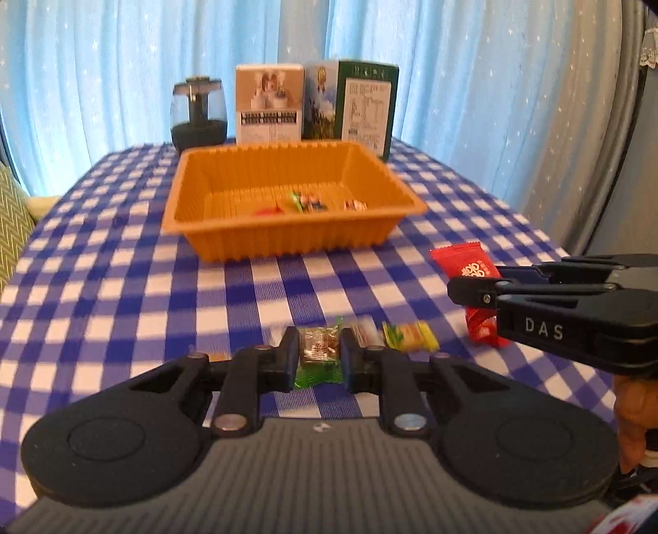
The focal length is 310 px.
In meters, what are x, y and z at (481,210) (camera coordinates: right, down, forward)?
(0.277, -0.084, 0.472)

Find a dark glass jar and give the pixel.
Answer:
[198,112]

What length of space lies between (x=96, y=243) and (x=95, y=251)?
0.059ft

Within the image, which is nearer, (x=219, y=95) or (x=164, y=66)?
(x=219, y=95)

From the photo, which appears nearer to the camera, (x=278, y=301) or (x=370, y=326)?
(x=370, y=326)

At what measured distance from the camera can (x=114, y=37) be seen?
59.9cm

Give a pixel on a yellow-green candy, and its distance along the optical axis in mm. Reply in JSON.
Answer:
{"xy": [408, 336], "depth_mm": 241}

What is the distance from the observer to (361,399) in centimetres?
20.6

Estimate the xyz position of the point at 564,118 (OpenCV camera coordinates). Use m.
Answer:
(0.940, -0.545, 0.803)

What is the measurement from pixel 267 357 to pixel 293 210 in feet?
1.070

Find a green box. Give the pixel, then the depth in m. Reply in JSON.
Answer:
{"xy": [362, 102], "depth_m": 0.508}

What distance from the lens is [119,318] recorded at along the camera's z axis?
23.9 centimetres

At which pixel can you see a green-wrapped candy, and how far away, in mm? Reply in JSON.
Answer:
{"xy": [320, 349], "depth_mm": 131}

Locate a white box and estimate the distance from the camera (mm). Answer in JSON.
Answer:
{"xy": [269, 102], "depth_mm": 539}

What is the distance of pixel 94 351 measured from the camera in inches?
8.09

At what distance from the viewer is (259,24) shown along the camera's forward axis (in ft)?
2.299

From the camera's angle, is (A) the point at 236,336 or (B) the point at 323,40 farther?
(B) the point at 323,40

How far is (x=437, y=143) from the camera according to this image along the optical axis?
0.890m

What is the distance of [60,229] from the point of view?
33.7cm

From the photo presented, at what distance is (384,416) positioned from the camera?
62 millimetres

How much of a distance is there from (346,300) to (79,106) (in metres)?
1.115

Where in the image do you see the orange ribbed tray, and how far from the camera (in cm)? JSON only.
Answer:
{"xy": [230, 234], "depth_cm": 28.4}

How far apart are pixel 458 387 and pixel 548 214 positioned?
4.433ft
